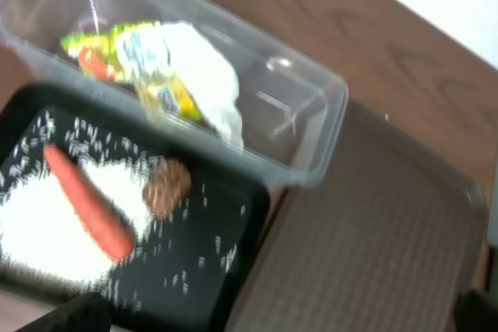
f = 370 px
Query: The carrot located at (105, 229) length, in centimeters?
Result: About 13.4 cm, I think.
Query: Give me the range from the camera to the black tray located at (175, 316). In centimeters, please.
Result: Estimated at 38.4 cm.
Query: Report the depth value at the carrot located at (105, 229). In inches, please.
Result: 13.8 in, roughly.
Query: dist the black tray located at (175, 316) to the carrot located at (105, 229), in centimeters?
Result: Roughly 11.7 cm in a straight line.
